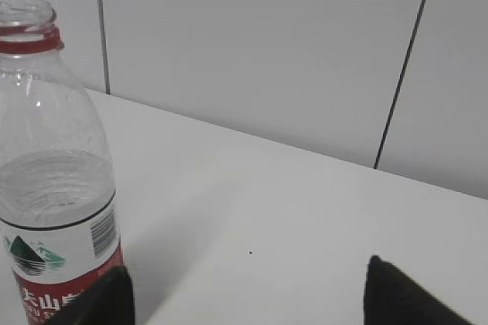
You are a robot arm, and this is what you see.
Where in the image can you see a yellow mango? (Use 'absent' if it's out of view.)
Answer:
absent
